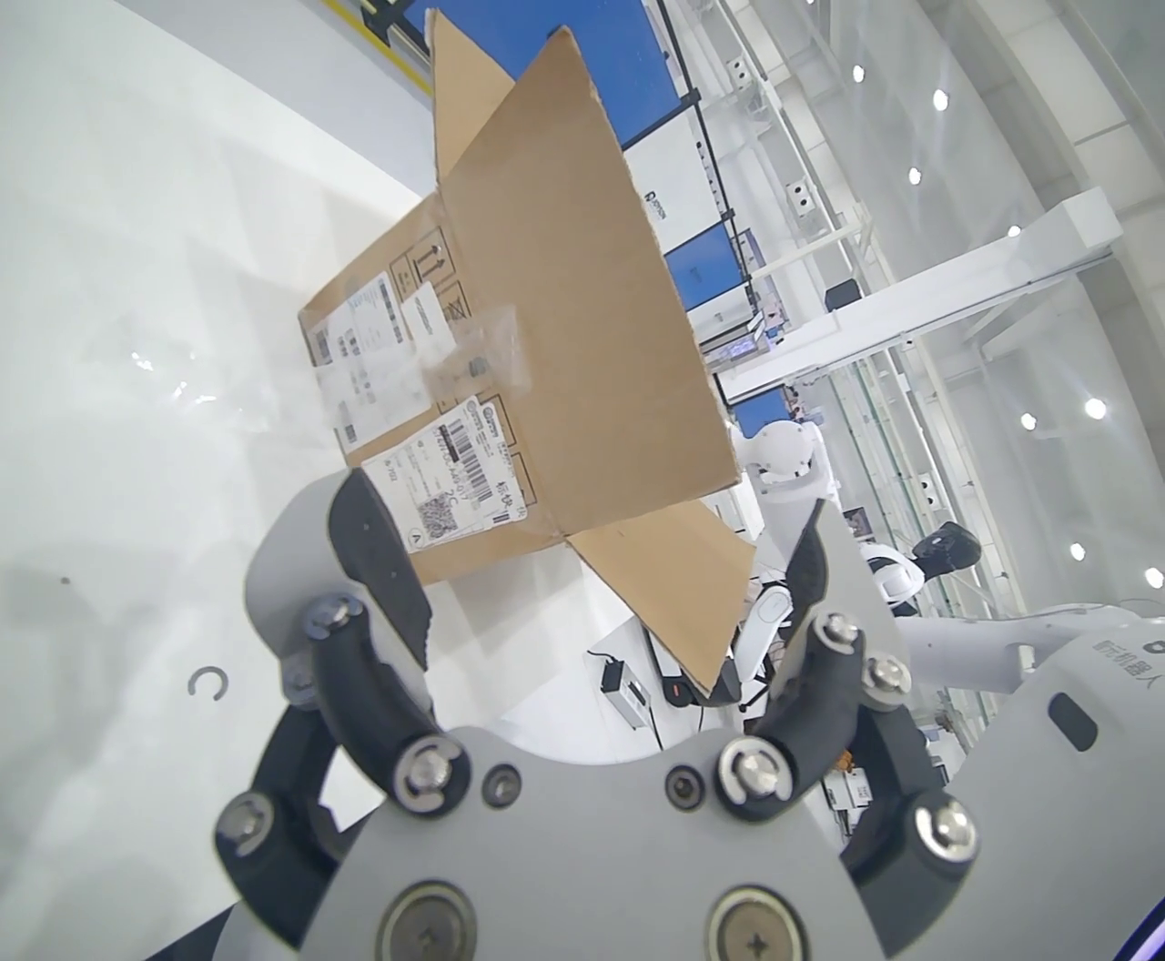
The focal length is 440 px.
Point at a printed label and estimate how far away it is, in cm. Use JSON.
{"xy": [447, 485], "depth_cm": 28.8}
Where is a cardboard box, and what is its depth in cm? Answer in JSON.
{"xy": [520, 318], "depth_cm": 25.0}
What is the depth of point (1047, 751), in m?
0.297
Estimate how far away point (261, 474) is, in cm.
27.6
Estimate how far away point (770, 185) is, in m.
5.283
